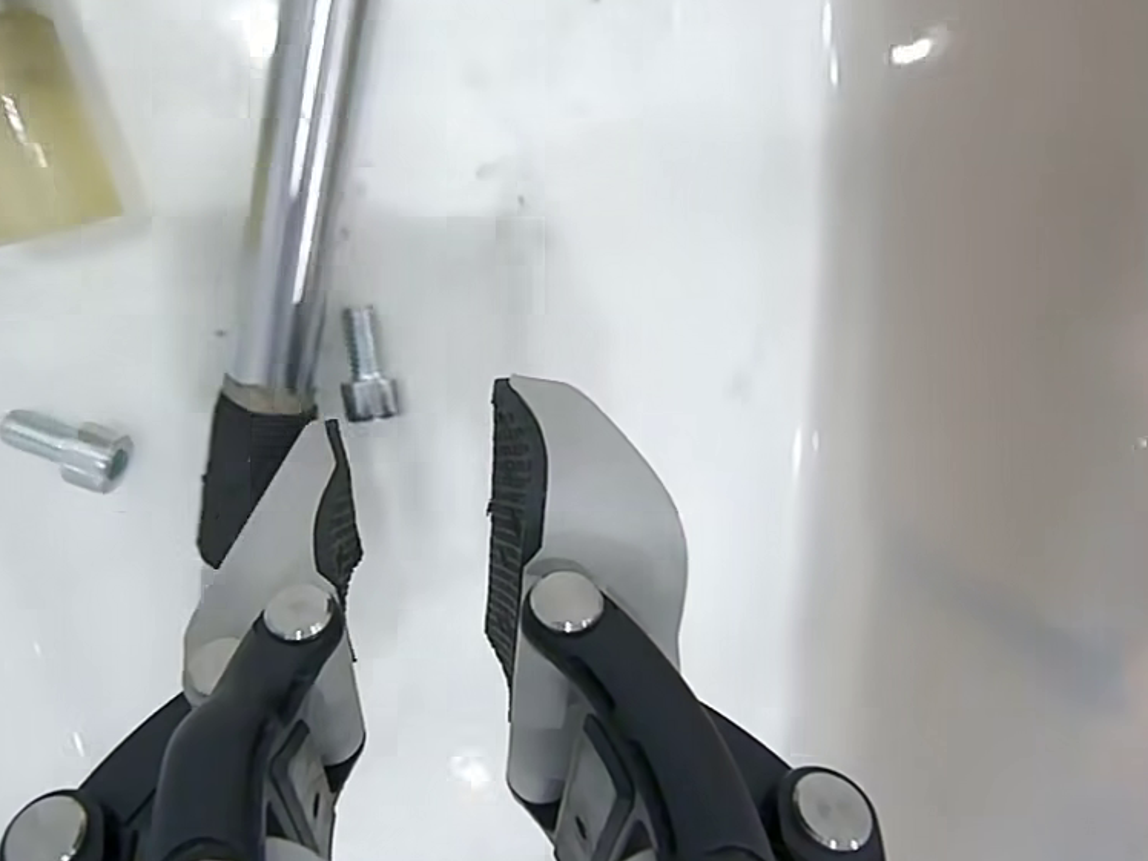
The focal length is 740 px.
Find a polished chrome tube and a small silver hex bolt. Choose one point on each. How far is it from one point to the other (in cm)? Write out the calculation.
Polished chrome tube: at (313, 117), depth ≈ 12.8 cm
Small silver hex bolt: at (370, 369), depth ≈ 14.7 cm
Difference across the image ≈ 4.3 cm
Depth difference = 14.7 - 12.8 = 1.9 cm
Total distance = sqrt(difference across the image^2 + depth difference^2) = sqrt(4.3^2 + 1.9^2) = 4.7 cm
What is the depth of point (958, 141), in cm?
15.0
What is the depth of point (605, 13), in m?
0.132
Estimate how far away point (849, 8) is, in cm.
13.8
